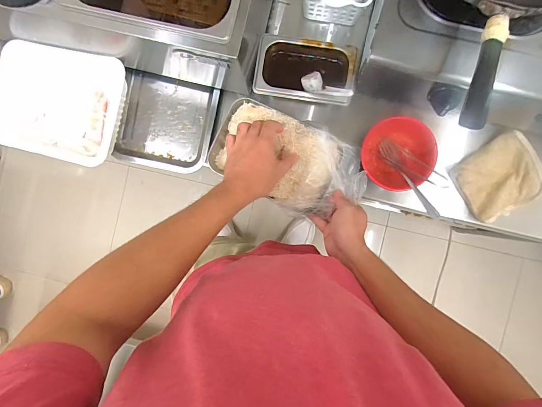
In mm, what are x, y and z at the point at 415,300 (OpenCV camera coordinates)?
(202, 135, 435)

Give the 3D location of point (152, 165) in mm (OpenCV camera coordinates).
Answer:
(-241, -78, 634)

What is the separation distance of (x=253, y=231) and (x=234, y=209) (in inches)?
41.36

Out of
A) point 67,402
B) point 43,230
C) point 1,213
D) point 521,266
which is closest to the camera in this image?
point 67,402

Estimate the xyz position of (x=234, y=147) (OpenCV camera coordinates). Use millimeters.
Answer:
(-57, -88, 490)

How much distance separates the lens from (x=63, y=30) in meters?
0.600

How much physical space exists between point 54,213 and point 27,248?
0.222 meters

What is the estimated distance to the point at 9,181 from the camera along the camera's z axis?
1.518 m

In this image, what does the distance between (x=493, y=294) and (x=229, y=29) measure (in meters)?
1.582

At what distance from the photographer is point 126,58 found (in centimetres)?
60.8

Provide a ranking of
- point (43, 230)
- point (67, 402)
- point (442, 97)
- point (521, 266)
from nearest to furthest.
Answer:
point (67, 402), point (442, 97), point (521, 266), point (43, 230)

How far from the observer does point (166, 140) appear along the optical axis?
2.052 ft

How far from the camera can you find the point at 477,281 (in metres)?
1.450

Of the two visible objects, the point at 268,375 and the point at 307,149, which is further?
the point at 307,149

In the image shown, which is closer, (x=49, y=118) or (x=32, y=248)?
(x=49, y=118)

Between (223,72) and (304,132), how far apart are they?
0.199 metres

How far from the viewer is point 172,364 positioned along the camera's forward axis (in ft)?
0.817

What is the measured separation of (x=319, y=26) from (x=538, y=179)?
512mm

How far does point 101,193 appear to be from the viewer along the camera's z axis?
2.002m

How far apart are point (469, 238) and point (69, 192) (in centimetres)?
212.5

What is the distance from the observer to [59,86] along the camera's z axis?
2.039ft

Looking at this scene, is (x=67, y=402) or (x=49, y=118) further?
(x=49, y=118)

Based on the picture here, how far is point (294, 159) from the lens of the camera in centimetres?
51.9
